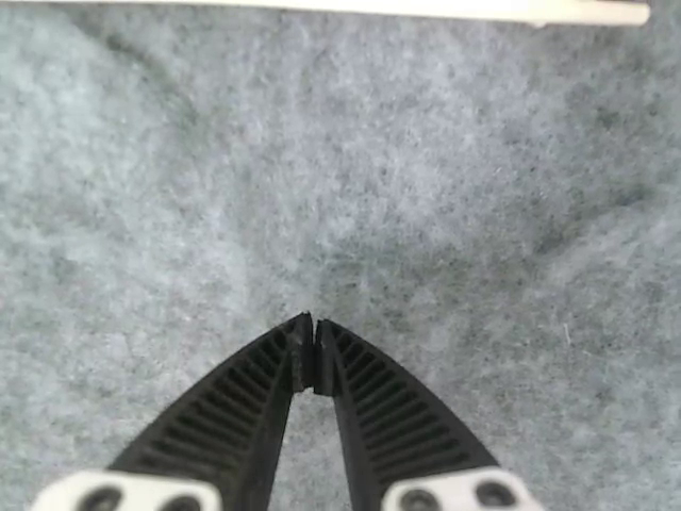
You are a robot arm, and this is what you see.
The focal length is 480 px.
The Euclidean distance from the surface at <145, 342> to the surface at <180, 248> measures 2.7 centimetres.
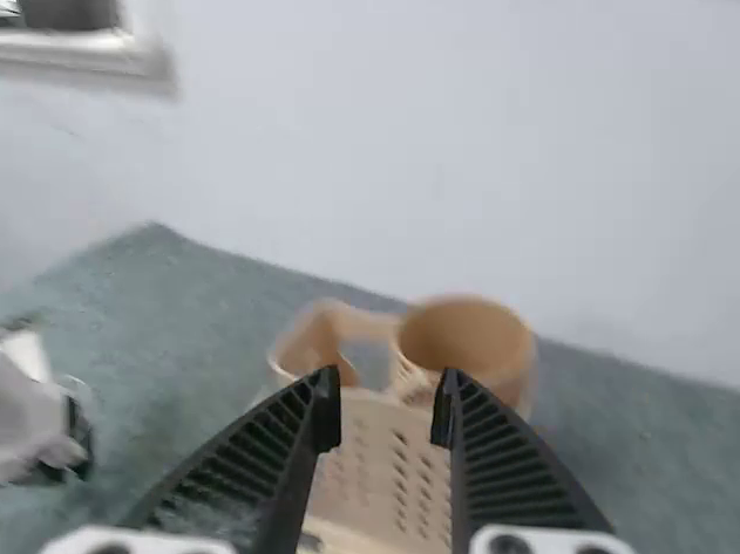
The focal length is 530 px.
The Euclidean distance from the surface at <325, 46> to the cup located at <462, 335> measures 32.8 centimetres.
